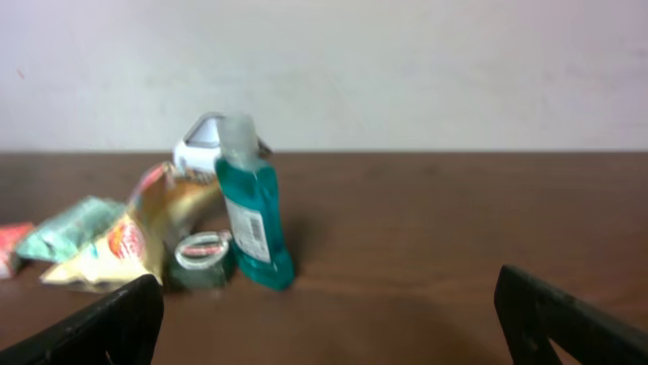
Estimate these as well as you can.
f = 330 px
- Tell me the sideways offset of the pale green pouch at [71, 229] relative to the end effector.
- left: 30.0 cm
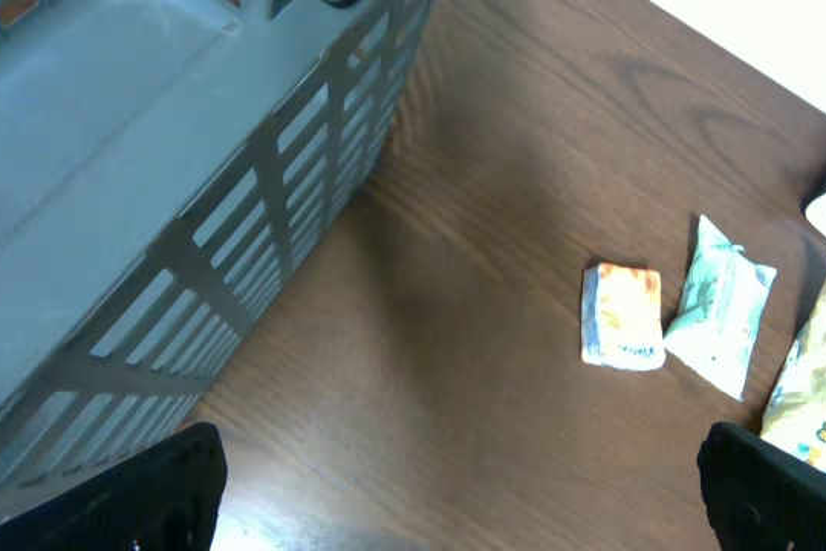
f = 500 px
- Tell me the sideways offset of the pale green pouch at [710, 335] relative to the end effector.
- right: 18.6 cm
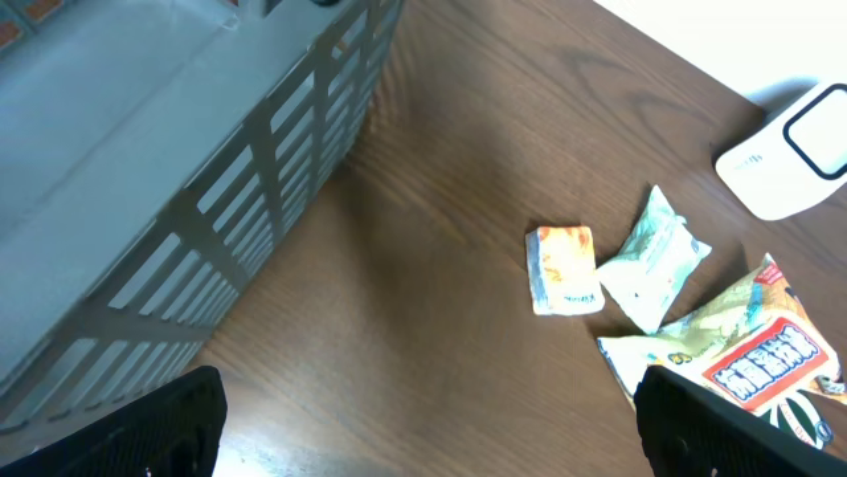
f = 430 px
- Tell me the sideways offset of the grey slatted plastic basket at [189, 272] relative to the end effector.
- left: 8.5 cm
